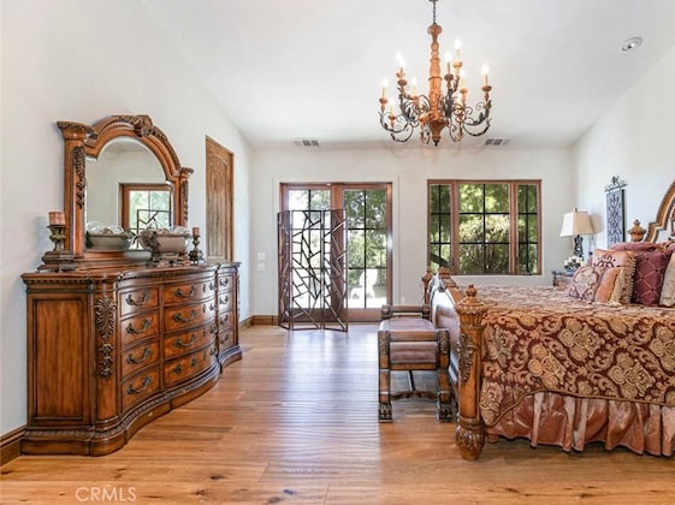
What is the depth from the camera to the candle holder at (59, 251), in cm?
216.4
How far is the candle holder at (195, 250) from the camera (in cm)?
335.7
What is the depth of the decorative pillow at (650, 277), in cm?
249.8
